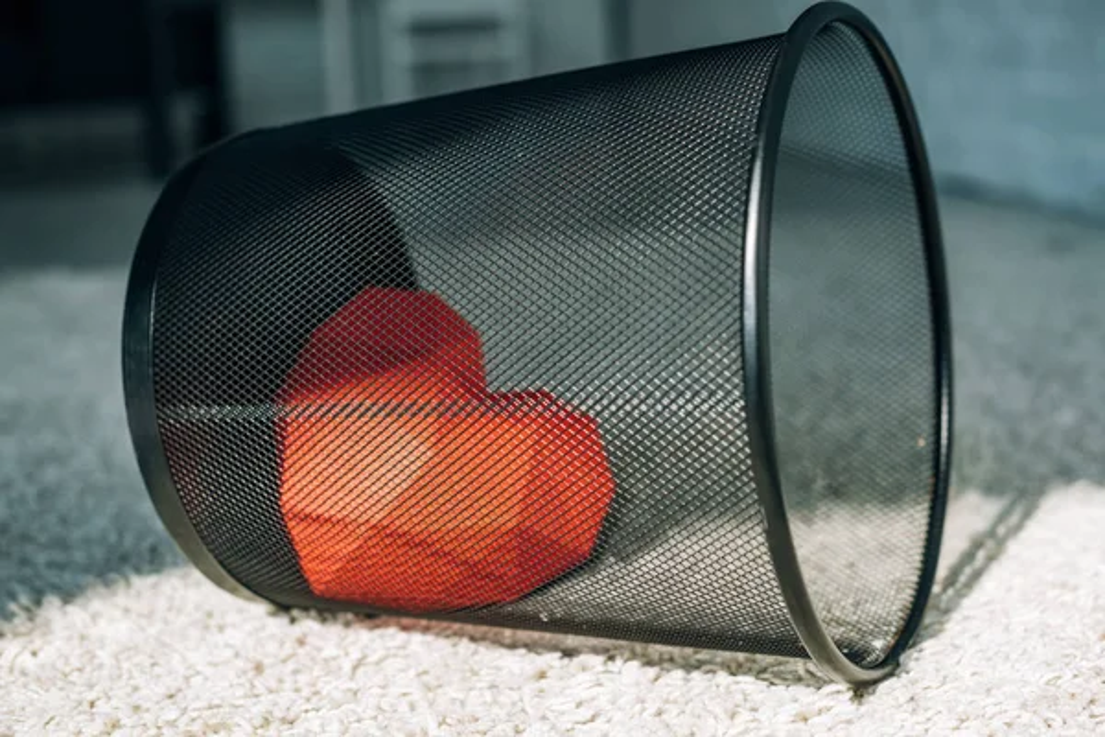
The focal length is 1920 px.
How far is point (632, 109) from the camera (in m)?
0.785
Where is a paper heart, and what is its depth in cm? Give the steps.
Location: (430, 467)
Opposite edges: (297, 367), (573, 566)
Size in pixels = √((573 − 297)² + (566 − 367)²) = 340 px
True size ≈ 14.0 cm
Depth = focal length × true size / size in pixels = 1920 × 14.0 / 340 = 79.1 cm
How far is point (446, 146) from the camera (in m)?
0.819
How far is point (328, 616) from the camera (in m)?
0.874
